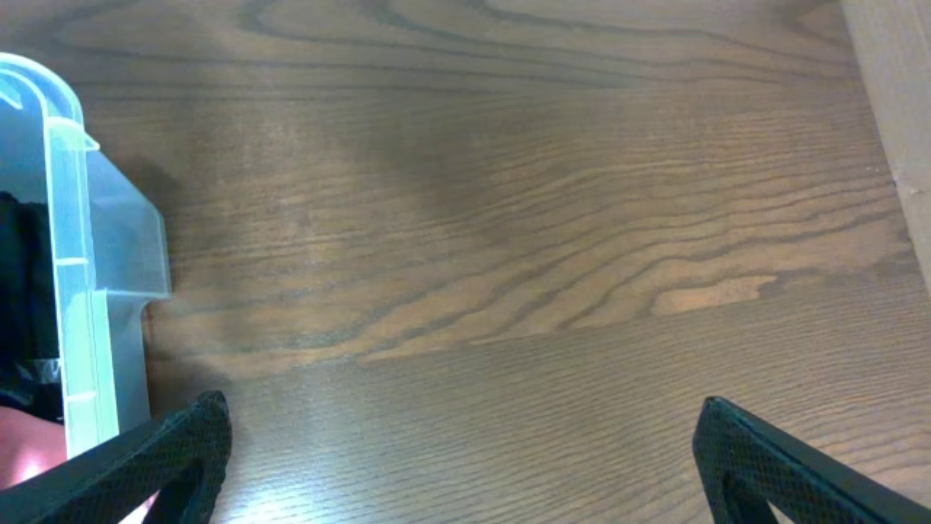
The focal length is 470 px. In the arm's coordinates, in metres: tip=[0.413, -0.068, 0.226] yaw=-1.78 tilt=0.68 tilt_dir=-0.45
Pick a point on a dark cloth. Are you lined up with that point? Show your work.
Dark cloth: at (26, 281)
Spot straight below the gripper: (396, 389)
Offset right in the image ≈ -0.224 m
Offset up in the image ≈ 0.061 m
Image right, in the arm's axes = (cos(yaw), sin(yaw)) = (cos(-1.78), sin(-1.78)) = (-0.208, -0.978)
Image up, in the arm's axes = (-sin(yaw), cos(yaw)) = (0.978, -0.208)
Move = offset right × image right + offset up × image up = -0.224 × (-0.208, -0.978) + 0.061 × (0.978, -0.208) = (0.106, 0.206) m
Goal = tip + move = (0.413, -0.068) + (0.106, 0.206) = (0.519, 0.138) m
Length of the move = √(0.106² + 0.206²) = 0.232 m
Lined up (within 0.02 m)? 0.232 ≥ 0.02, so no
